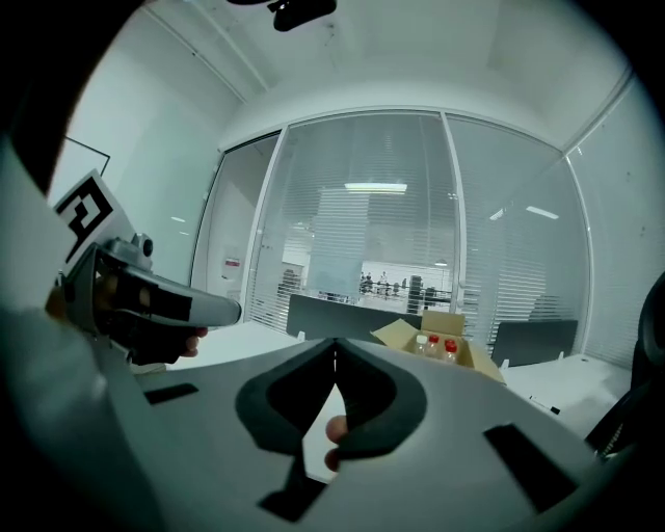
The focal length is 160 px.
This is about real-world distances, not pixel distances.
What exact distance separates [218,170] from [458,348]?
8.189 feet

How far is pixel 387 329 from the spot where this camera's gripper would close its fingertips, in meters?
0.451

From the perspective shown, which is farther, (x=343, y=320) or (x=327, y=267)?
(x=327, y=267)

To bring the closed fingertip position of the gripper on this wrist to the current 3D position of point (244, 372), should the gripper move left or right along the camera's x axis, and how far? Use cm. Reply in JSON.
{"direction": "left", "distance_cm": 2.9}

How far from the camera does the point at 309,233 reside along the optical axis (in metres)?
0.944

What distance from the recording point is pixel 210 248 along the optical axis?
1721mm

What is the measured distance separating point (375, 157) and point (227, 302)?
3.518 feet

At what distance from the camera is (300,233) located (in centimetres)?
95.8

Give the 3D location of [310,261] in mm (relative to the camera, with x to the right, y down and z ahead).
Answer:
(-142, -1, 924)

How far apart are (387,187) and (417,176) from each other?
0.195 meters

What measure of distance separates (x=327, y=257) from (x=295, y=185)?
1.853 feet

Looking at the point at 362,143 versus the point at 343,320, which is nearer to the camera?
the point at 343,320

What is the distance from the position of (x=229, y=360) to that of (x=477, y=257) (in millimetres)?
1209

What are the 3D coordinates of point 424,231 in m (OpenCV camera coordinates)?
(0.470, -0.158, 0.741)

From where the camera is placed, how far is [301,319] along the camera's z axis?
821 mm

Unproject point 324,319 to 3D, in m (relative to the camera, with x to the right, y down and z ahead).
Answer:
(-0.049, 0.302, 0.785)

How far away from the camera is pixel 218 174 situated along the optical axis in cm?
144.6

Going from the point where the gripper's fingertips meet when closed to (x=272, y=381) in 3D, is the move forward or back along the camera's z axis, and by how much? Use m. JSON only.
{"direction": "back", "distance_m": 0.059}

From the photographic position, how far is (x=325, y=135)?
99.1cm

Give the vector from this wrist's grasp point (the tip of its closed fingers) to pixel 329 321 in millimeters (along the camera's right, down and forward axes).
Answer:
(-14, 257, 669)

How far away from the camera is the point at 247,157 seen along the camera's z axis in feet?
4.849

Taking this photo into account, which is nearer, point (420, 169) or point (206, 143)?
point (420, 169)

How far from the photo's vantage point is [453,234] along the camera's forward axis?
69.0cm

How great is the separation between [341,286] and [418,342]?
50.0 cm

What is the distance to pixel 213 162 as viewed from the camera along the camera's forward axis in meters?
1.343
